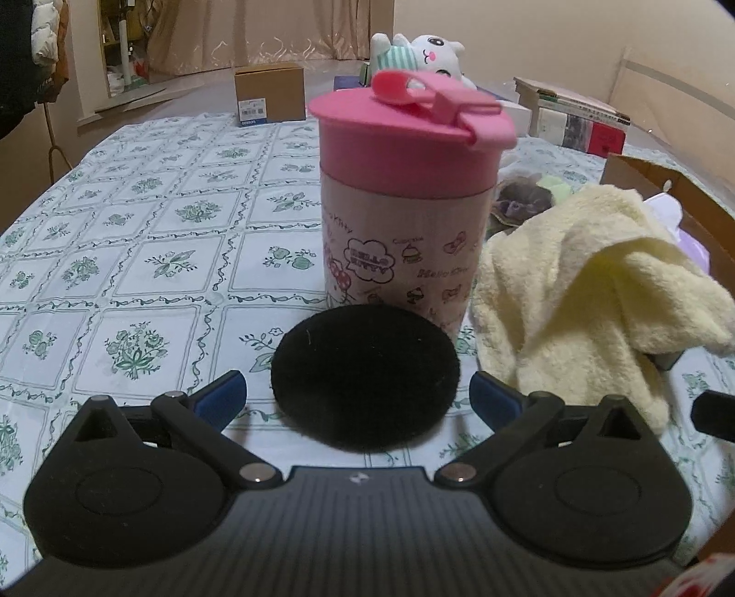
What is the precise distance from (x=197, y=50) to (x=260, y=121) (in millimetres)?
1734

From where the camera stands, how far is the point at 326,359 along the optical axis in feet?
0.46

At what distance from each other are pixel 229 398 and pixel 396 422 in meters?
0.07

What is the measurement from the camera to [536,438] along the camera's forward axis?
0.238ft

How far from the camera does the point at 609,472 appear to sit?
48 millimetres

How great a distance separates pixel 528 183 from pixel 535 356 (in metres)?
0.18

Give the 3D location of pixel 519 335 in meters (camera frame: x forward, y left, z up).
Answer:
(0.182, -0.093, -0.026)

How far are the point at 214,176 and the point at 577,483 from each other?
0.42 metres

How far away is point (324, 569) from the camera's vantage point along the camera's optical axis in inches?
1.46

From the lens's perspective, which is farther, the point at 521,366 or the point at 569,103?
the point at 569,103

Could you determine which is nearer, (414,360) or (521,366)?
(414,360)

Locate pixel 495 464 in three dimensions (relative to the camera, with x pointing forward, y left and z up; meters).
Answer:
(0.061, -0.029, -0.037)

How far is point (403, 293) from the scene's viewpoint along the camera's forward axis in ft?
0.50

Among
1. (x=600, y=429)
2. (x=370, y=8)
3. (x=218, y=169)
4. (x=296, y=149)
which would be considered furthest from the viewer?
(x=370, y=8)

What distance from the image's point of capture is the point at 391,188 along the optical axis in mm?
121

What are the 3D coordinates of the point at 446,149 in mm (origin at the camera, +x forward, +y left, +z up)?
(106, -30, 47)

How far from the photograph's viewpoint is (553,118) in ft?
1.72

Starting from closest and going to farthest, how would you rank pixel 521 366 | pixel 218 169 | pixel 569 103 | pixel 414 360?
pixel 414 360
pixel 521 366
pixel 218 169
pixel 569 103

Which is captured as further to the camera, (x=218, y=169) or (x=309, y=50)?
(x=309, y=50)

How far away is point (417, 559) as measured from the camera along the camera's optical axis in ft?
0.13

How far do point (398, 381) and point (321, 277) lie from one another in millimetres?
119

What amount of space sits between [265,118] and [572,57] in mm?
1547

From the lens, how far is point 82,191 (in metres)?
0.36
